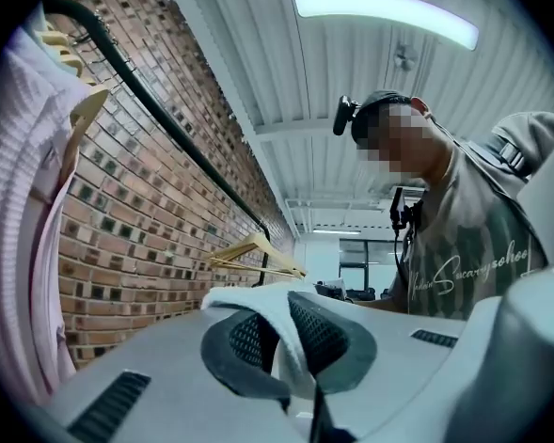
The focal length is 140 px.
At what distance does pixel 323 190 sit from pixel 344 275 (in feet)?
9.254

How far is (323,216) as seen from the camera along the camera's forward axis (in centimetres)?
369.0

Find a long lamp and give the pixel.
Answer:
[386,15]

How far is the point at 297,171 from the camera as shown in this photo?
2.261 meters

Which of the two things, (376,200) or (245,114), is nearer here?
(245,114)

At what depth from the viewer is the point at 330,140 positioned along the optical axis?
5.266ft

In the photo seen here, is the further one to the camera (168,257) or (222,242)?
(222,242)

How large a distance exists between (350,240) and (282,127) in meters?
3.924

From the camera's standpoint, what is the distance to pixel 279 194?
97.70 inches

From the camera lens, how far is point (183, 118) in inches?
23.06

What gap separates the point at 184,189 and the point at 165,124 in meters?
0.562

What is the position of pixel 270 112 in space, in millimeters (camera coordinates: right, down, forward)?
(-82, -1236, 1382)

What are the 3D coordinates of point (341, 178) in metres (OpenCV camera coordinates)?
(1.096, -0.740, 2.224)

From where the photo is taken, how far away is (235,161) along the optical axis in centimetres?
112.2

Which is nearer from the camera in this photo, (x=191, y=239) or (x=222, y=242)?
(x=191, y=239)

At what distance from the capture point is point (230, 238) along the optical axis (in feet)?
3.671

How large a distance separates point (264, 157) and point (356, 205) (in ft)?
6.598

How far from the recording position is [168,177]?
57.4 cm
